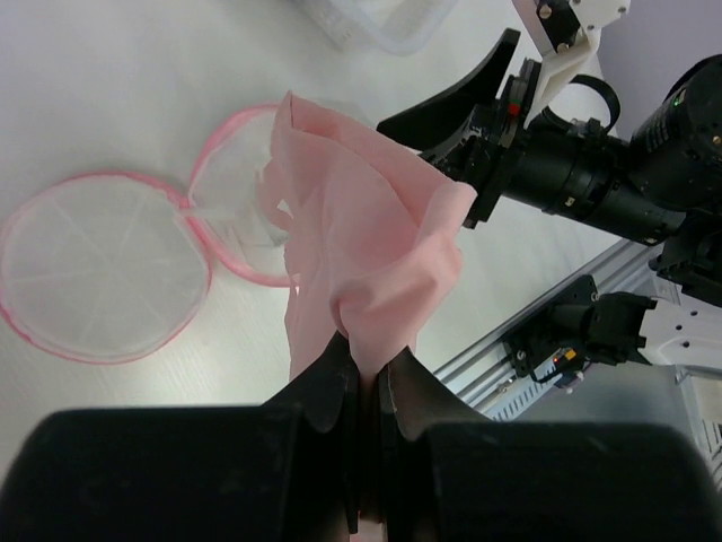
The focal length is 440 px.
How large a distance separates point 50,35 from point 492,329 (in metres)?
0.563

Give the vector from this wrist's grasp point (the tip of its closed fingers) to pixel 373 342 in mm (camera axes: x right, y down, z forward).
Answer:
(1, -3, -48)

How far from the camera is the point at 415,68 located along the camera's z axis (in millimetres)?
528

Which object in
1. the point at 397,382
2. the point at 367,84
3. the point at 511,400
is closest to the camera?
the point at 397,382

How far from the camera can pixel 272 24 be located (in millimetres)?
444

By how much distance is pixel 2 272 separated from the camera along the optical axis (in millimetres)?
346

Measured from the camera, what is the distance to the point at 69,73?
364mm

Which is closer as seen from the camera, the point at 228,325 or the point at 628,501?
the point at 628,501

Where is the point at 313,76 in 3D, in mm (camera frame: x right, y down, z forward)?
(-57, -207, 466)

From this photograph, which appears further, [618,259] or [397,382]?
[618,259]

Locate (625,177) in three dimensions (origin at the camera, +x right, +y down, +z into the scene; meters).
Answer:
(0.150, -0.054, 0.254)

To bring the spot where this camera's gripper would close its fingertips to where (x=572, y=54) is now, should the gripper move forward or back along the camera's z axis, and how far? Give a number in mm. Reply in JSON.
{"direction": "forward", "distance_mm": 66}

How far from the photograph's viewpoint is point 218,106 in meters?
0.421

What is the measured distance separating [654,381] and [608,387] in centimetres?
13.6

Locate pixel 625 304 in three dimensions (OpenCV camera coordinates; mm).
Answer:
(313, 39, 528)

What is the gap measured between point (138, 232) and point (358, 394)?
370mm

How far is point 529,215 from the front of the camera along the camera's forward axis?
2.056 ft

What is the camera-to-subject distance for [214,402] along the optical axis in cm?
42.6

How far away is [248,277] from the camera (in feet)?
1.372

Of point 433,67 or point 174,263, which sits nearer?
point 174,263

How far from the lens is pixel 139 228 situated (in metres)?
0.392

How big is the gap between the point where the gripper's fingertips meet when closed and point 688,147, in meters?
0.176

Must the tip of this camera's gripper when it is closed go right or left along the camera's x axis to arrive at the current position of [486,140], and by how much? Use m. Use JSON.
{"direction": "right", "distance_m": 0.063}

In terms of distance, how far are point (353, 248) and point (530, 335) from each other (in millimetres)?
562

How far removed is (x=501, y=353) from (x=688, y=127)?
1.471 ft

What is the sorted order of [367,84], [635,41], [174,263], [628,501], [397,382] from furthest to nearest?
[635,41] → [367,84] → [174,263] → [397,382] → [628,501]

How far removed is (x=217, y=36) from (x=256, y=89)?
58mm
